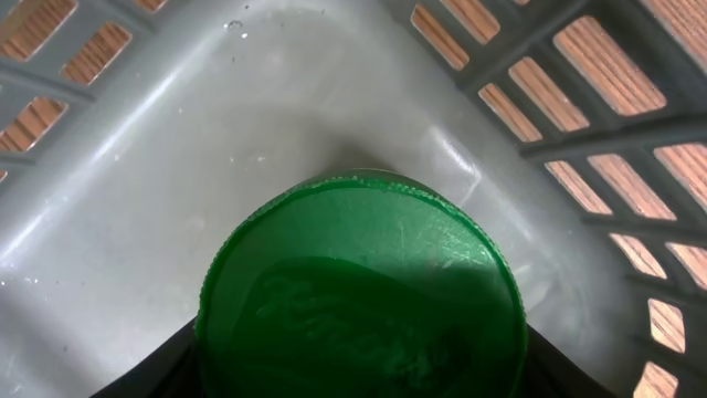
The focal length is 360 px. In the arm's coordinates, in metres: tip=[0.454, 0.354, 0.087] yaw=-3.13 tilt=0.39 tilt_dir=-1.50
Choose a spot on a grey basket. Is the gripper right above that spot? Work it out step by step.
Grey basket: pixel (134, 123)
Spot straight below the gripper: (351, 326)
Offset right in the image ~ -0.093 m
Offset up in the image ~ 0.061 m
Image right, in the arm's axes = (cos(yaw), sin(yaw)) = (cos(-3.13), sin(-3.13)) = (-1.000, -0.012)
Image up, in the arm's axes = (-sin(yaw), cos(yaw)) = (0.012, -1.000)
Move = offset right * image right + offset up * image up = -0.093 * (-1.000, -0.012) + 0.061 * (0.012, -1.000) = (0.094, -0.060) m
Goal = tip + move = (0.454, 0.354) + (0.094, -0.060) = (0.548, 0.294) m
Distance to move = sqrt(0.094**2 + (-0.060)**2) = 0.112 m
Lined up (within 0.02 m)? 0.112 >= 0.02, so no
